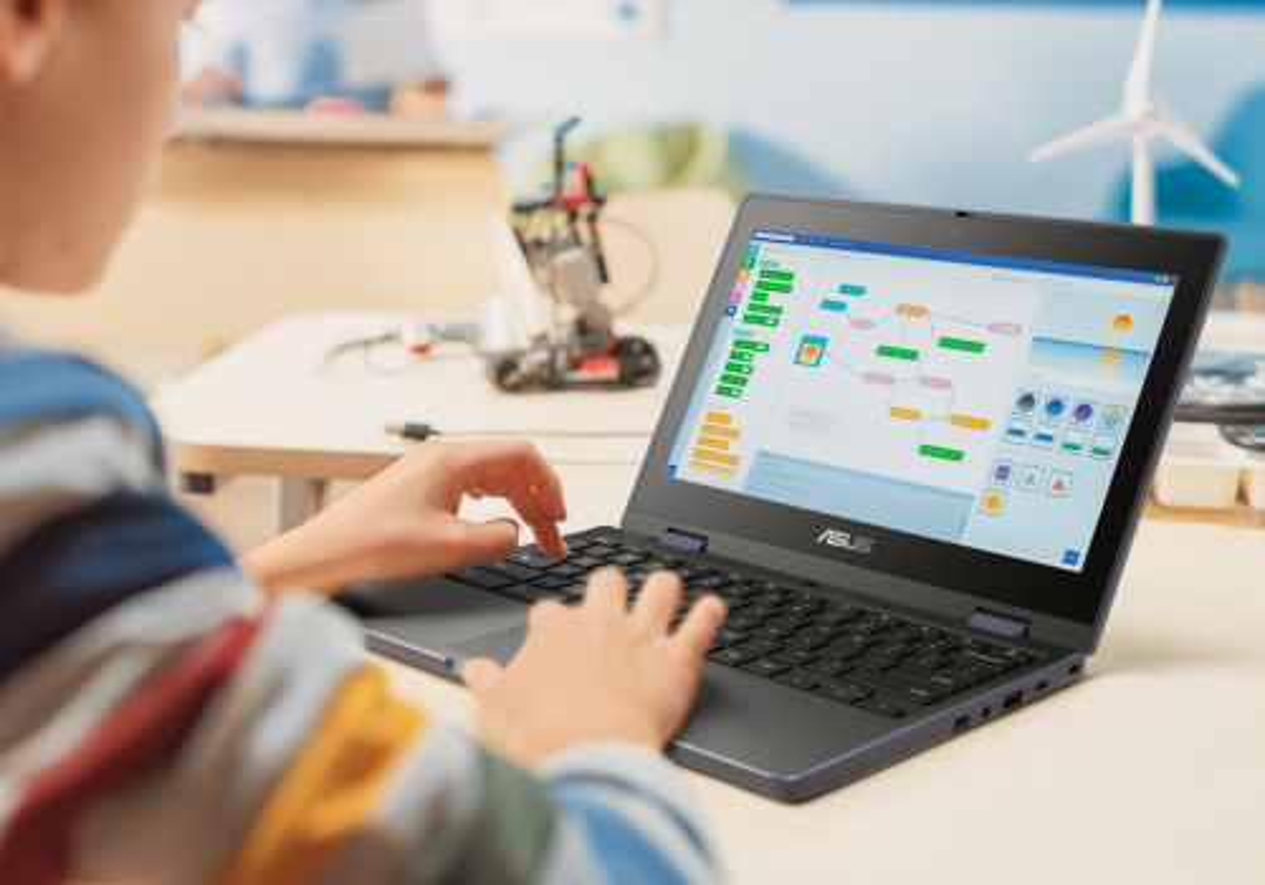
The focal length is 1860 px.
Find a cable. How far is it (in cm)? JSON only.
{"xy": [512, 433], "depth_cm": 129.1}
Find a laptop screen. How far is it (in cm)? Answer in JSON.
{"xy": [924, 388], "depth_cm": 94.6}
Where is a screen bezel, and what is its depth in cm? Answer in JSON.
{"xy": [912, 547], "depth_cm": 91.8}
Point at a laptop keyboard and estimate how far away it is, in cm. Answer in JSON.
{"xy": [777, 625], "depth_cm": 85.9}
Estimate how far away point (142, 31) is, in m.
0.62
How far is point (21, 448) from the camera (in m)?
0.57
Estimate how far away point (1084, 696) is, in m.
0.83
